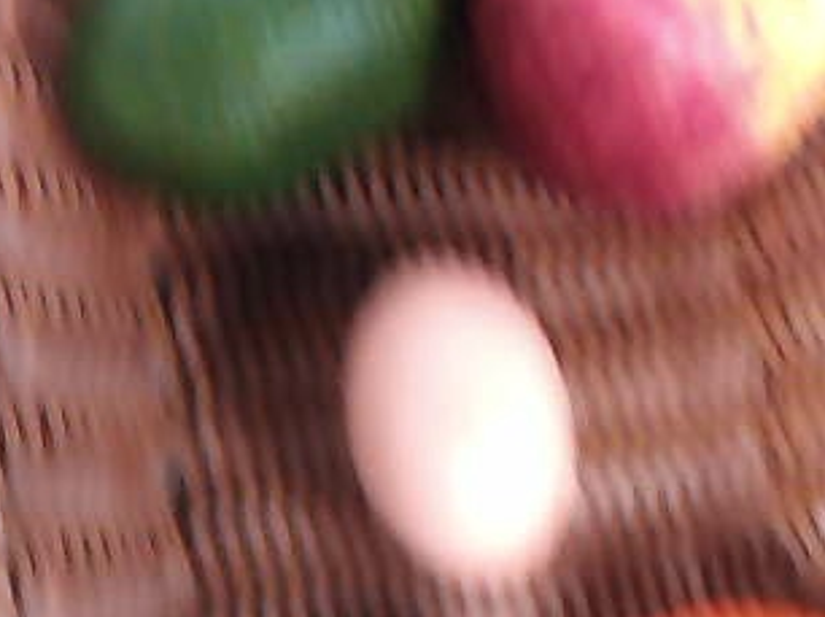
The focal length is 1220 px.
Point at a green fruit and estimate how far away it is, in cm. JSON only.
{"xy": [257, 30], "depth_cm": 21.5}
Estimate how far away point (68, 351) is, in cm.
22.4
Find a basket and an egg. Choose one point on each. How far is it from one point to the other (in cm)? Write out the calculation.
Basket: at (810, 378), depth ~ 26.6 cm
Egg: at (456, 392), depth ~ 22.9 cm
Gap in the image plane ~ 7.5 cm
Depth gap = 26.6 - 22.9 = 3.7 cm
Total distance = sqrt(gap in the image plane**2 + depth gap**2) = sqrt(7.5**2 + 3.7**2) = 8.4 cm
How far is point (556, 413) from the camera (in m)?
0.238
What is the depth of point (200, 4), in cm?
21.4
